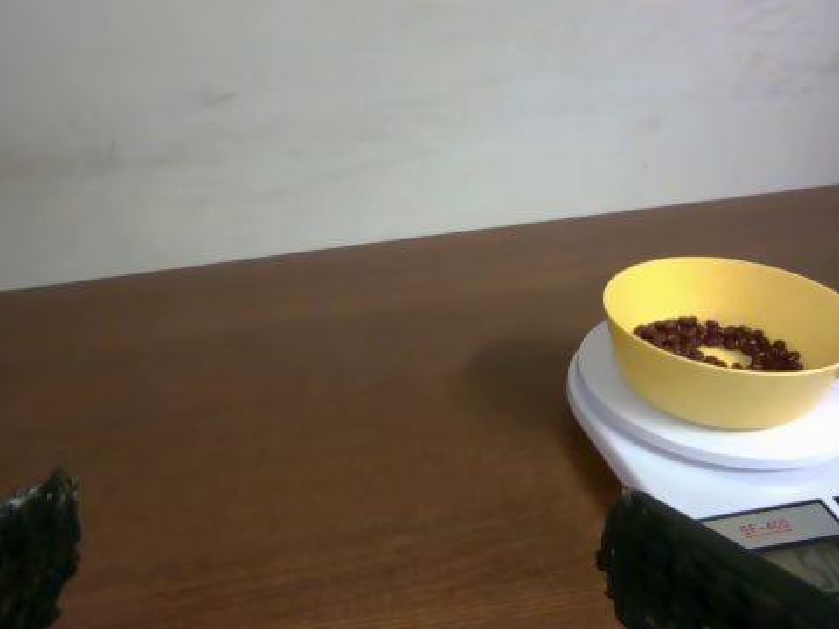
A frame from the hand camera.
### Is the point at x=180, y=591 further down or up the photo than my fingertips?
down

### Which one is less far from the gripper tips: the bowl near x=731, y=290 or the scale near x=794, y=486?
the scale

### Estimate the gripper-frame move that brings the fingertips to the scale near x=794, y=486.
right 0.214 m, down 0.121 m, forward 0.136 m

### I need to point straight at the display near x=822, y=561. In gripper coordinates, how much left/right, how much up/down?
right 0.204 m, down 0.129 m

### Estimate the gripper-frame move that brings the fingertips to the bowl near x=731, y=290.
right 0.232 m, down 0.065 m, forward 0.245 m

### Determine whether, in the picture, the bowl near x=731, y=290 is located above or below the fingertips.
above

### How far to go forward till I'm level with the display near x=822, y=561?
approx. 0.100 m

